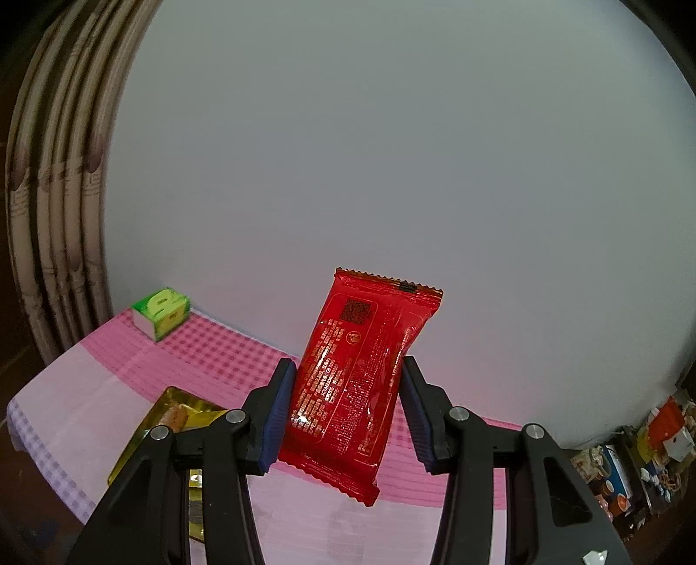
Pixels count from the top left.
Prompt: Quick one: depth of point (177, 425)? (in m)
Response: Seen from the camera, point (177, 425) lies at a depth of 0.349 metres.

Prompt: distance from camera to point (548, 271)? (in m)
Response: Point (548, 271) sits 0.465 metres from the camera.

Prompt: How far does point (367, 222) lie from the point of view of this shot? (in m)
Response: The camera sees point (367, 222) at a depth of 0.500 metres.

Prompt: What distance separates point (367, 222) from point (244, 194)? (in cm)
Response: Between point (367, 222) and point (244, 194), the distance is 27.0 centimetres.

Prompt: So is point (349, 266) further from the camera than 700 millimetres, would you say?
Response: nope

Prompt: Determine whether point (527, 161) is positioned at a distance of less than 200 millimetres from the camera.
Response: nope

